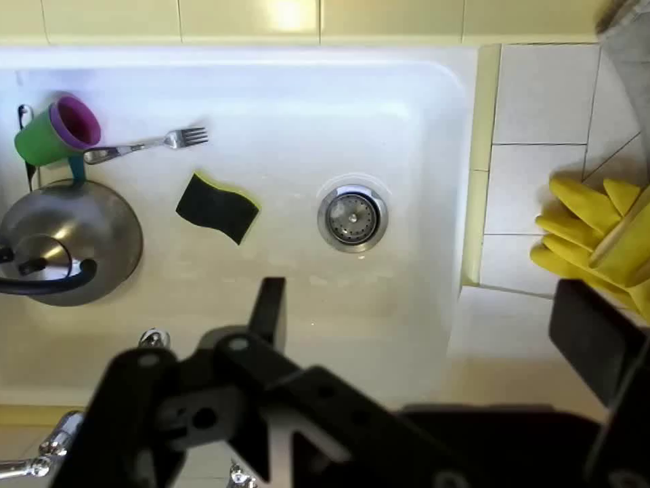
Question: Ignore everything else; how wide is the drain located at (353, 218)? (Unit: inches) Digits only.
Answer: 4.3

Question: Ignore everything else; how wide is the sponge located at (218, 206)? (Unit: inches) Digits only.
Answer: 2.7

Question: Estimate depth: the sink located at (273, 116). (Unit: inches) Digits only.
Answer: 29.5

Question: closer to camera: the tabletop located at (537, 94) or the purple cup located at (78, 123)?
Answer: tabletop

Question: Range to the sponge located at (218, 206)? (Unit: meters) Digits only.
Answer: 0.788

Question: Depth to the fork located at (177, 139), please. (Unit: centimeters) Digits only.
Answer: 76.1

